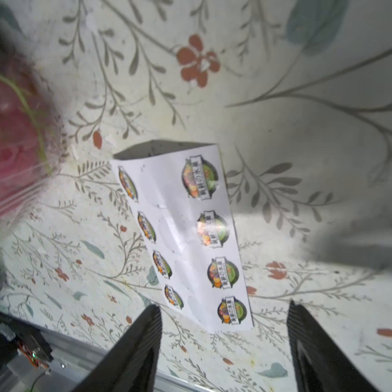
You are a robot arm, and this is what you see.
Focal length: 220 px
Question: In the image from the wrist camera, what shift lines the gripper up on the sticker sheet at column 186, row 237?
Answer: 2.7 cm left, 0.3 cm up

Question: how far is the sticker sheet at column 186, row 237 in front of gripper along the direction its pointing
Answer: approx. 4.8 cm

